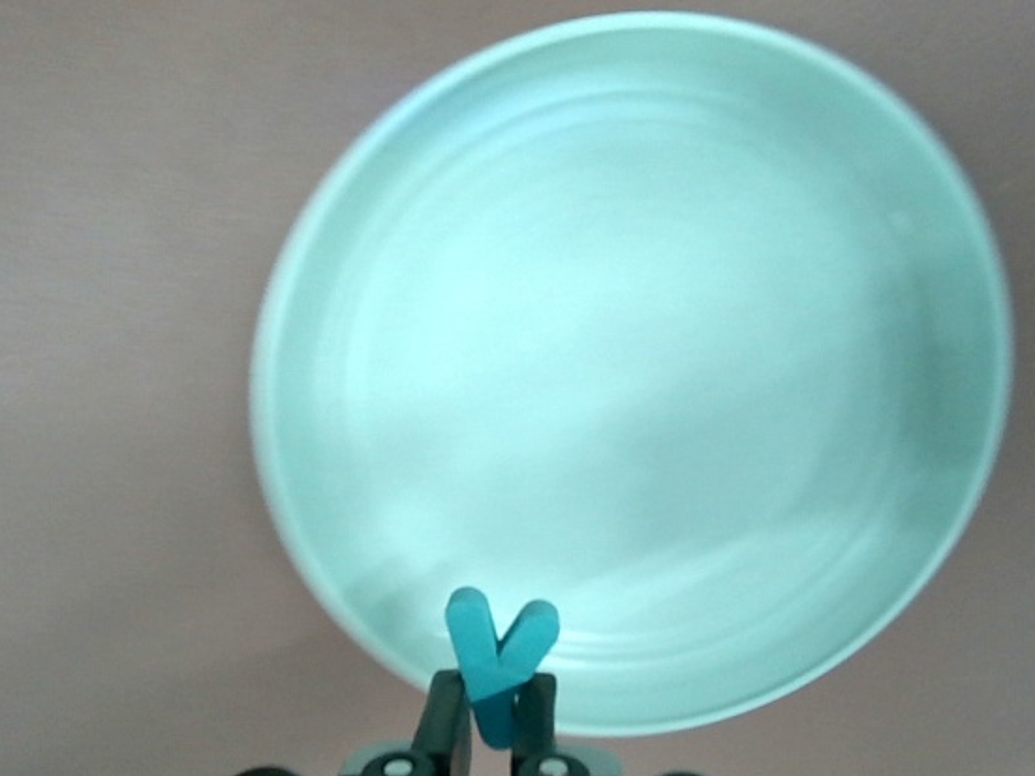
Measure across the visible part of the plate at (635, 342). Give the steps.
Real size ≈ 19.6 cm
Opposite edges: (279, 259), (984, 479)
Size in pixels = √((984 − 279)² + (479 − 259)²) = 739 px
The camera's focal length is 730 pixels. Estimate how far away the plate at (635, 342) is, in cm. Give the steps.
Distance from the camera = focal length × real size ÷ size in pixels = 730 × 19.6 ÷ 739 = 19.4 cm
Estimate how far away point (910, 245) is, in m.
0.188
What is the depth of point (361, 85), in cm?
18.2
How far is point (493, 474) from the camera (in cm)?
21.5
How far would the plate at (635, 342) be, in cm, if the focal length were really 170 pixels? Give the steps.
Distance from the camera = focal length × real size ÷ size in pixels = 170 × 19.6 ÷ 739 = 4.5 cm
